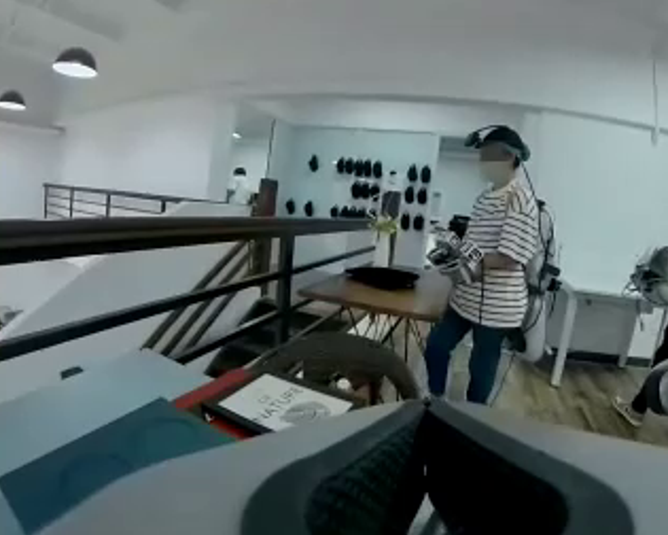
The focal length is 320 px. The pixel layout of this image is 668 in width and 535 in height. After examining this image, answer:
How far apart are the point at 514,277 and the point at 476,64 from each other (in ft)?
7.015

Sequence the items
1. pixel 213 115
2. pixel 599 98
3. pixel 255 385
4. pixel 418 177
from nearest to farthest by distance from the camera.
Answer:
pixel 255 385 → pixel 599 98 → pixel 213 115 → pixel 418 177

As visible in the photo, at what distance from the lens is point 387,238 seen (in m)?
1.993

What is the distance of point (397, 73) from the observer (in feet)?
8.576

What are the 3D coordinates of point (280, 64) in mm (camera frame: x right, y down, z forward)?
(-662, -2159, 3163)

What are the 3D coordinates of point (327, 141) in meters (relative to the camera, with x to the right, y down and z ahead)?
(-0.158, -2.062, 5.093)

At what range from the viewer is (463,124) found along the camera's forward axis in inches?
153.43

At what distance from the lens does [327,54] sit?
2915 mm

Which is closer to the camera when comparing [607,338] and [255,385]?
[255,385]

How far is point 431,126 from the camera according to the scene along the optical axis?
4225mm

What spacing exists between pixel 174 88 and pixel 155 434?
15.661 feet

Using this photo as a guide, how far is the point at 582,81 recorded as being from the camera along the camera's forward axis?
1885 millimetres

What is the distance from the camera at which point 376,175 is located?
4806 mm

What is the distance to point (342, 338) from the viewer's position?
109.5cm

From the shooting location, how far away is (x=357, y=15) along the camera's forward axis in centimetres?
273.6

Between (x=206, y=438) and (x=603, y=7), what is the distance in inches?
150.03

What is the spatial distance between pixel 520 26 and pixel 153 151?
15.585 feet

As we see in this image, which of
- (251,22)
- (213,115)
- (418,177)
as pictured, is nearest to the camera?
(251,22)

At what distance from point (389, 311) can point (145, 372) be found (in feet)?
2.776

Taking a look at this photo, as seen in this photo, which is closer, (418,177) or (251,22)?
(251,22)

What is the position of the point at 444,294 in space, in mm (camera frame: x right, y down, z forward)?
(523, 133, 1469)

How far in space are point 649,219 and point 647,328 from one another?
0.969m

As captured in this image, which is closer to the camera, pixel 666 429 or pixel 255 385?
pixel 255 385
